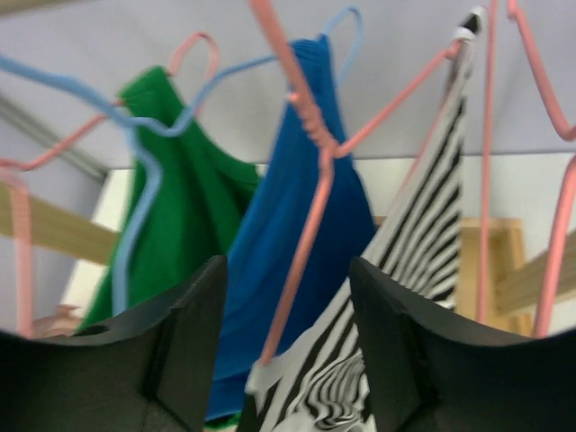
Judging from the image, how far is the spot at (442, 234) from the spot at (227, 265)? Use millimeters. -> The distance is about 278 mm.
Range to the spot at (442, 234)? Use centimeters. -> It's about 36.0 cm away.
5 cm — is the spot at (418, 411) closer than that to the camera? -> No
